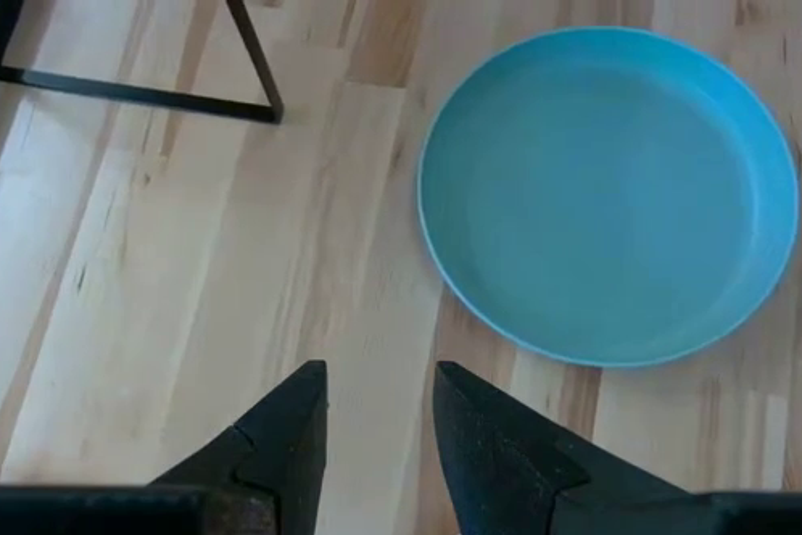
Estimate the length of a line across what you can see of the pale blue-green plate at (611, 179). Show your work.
Real span ≈ 18.7 cm
Edges: (419, 196), (797, 196)
Apparent span = 797 - 419 = 378 px
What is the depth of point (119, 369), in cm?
30.1
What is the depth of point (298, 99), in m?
0.323
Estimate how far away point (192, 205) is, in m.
0.317
